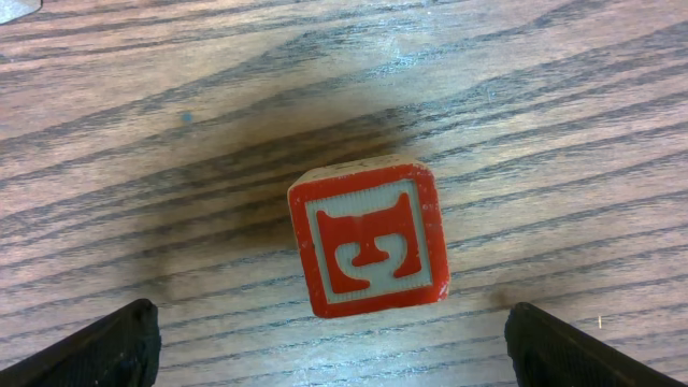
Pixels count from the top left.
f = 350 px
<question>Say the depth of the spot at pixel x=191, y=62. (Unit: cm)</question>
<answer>Roughly 9.7 centimeters.</answer>
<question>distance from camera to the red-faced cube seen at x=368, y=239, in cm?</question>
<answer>Roughly 7.1 centimeters.</answer>
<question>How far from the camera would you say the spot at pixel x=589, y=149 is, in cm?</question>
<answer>Roughly 9.8 centimeters.</answer>
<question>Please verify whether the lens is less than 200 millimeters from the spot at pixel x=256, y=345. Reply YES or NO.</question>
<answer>YES.</answer>
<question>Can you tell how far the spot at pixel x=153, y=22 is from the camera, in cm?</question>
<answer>Roughly 9.6 centimeters.</answer>
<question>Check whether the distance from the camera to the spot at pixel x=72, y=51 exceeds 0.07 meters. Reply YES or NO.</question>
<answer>YES.</answer>
